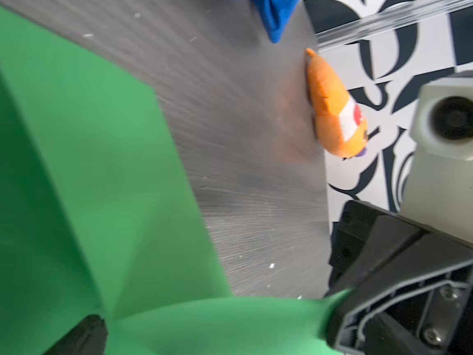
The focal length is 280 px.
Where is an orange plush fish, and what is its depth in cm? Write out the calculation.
Location: (342, 125)
Edge pixels: (313, 106), (353, 99)
Apparent span = sqrt((353 - 313)**2 + (106 - 99)**2) = 41 px
Actual span ~ 7.7 cm
Distance from the camera = focal length * actual span / apparent span = 280 * 7.7 / 41 = 52.6 cm
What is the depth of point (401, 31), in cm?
70.7
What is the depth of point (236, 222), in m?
0.26
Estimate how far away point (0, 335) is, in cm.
9.7
